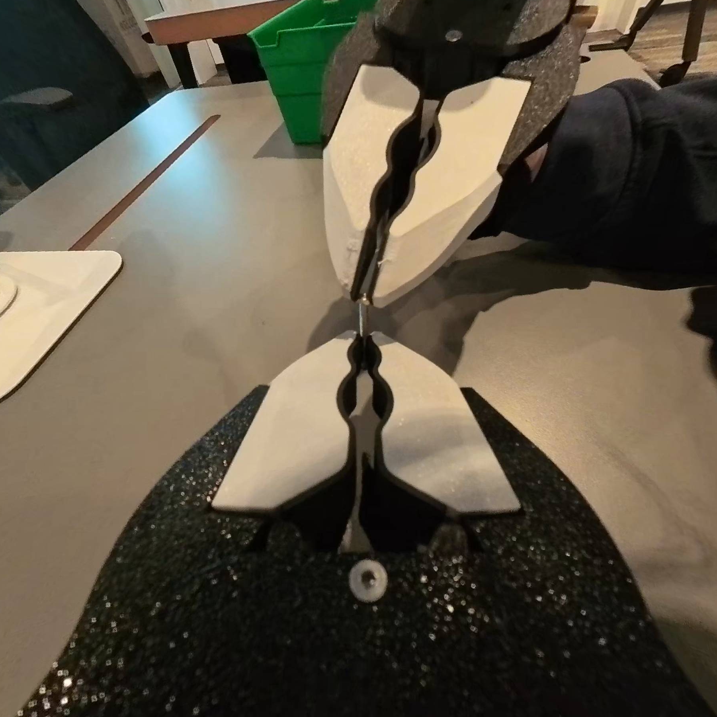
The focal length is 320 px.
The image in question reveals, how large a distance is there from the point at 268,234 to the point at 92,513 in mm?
240

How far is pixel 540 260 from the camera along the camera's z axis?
0.231 m

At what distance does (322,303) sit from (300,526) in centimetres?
18.6

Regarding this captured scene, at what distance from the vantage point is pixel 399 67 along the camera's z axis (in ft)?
0.418

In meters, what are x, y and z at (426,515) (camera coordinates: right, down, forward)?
(0.014, 0.033, 0.067)

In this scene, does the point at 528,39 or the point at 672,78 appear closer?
the point at 528,39

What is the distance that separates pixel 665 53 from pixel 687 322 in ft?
11.026

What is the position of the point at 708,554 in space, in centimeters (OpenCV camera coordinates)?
(13.8, 7.7, 12.4)

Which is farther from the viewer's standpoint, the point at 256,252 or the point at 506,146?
the point at 256,252

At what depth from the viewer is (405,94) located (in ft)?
0.388

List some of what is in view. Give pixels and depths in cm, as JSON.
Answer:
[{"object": "screw", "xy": [362, 318], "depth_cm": 12.9}]

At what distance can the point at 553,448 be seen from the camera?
0.155m

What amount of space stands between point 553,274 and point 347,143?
177 millimetres

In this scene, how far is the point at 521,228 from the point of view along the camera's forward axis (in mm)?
207

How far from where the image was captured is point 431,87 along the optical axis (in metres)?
0.133

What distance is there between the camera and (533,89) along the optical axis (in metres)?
0.109

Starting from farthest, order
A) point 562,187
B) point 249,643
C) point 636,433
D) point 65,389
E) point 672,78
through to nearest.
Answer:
point 672,78
point 65,389
point 562,187
point 636,433
point 249,643

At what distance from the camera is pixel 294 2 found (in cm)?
49.9
